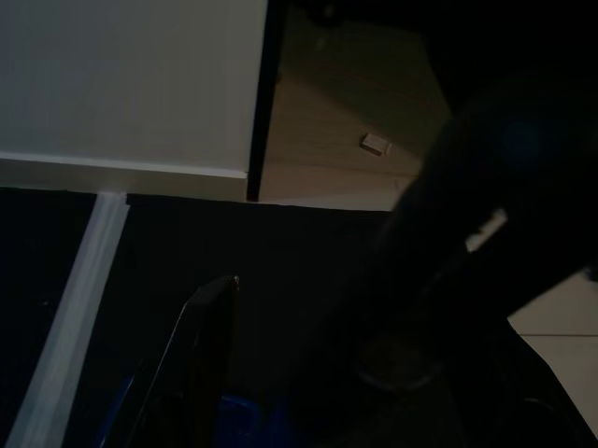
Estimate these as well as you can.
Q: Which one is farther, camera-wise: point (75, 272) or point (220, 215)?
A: point (220, 215)
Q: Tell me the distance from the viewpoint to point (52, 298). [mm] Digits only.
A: 654
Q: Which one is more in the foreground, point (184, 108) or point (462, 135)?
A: point (462, 135)
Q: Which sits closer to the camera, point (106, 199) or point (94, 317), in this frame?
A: point (94, 317)
